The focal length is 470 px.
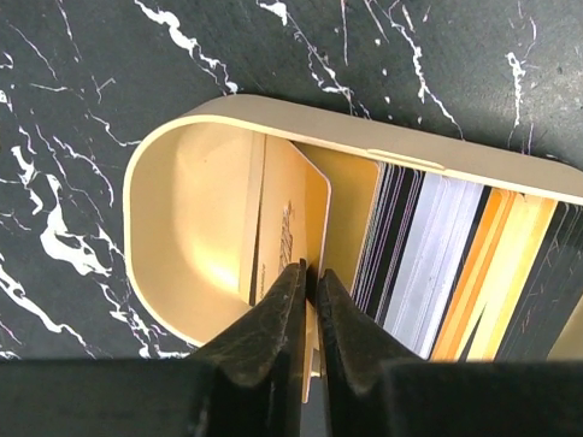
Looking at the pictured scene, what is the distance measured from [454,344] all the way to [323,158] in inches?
3.85

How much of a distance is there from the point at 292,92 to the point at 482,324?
0.124m

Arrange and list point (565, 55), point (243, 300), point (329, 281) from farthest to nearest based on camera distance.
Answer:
point (243, 300)
point (565, 55)
point (329, 281)

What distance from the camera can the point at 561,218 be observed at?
0.574 ft

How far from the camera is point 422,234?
0.184m

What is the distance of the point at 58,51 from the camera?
0.661 ft

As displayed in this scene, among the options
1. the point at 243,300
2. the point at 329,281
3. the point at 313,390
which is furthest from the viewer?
the point at 313,390

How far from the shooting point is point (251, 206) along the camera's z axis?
20.9cm

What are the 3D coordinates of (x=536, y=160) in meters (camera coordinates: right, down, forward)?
(0.089, -0.021, 0.167)

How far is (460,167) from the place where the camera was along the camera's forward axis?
14.6 cm

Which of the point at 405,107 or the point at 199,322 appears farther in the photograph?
the point at 199,322

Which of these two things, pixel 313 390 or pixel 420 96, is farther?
pixel 313 390

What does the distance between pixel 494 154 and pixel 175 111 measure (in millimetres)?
129

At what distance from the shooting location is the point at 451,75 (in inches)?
6.74

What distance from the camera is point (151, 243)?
198 mm

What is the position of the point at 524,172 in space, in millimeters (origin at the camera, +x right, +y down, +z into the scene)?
(78, -15, 153)

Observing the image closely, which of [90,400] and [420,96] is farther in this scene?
[420,96]

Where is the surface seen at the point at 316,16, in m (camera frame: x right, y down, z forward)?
(0.009, -0.075, 0.172)

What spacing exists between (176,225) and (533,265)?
0.500 feet

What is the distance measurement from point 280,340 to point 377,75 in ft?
0.406

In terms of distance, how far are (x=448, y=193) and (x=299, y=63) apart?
76 millimetres

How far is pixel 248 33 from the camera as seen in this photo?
0.593 ft

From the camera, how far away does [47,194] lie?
23.8 centimetres
